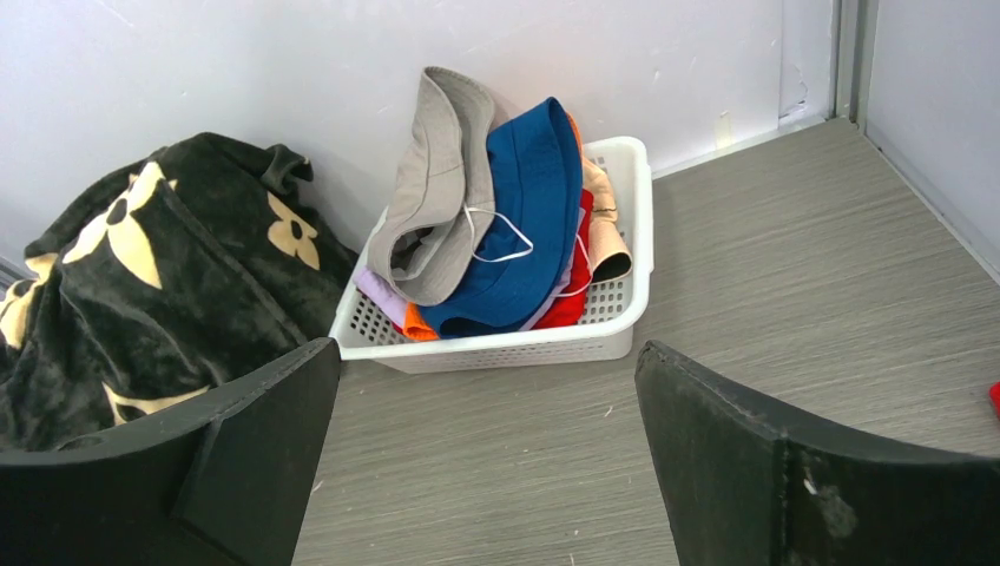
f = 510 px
> Judging by the photo, is the white basket seen at (592, 341) more to the left or more to the right than the grey hat seen at (421, 244)?
1: right
2: left
1
> what's the camera-frame offset from the grey hat seen at (421, 244) to the blue hat seen at (498, 297) (left/right, up/down, forward/back)?
1: 84 millimeters to the left / 58 millimeters up / 36 millimeters back
2: 84 millimeters to the left / 58 millimeters down / 36 millimeters back
3: 84 millimeters to the right / 58 millimeters up / 36 millimeters back
4: 84 millimeters to the right / 58 millimeters down / 36 millimeters back
4
> Which vertical direction in the frame gets the white basket seen at (592, 341) over to the grey hat seen at (421, 244)?
1: down
2: up
2
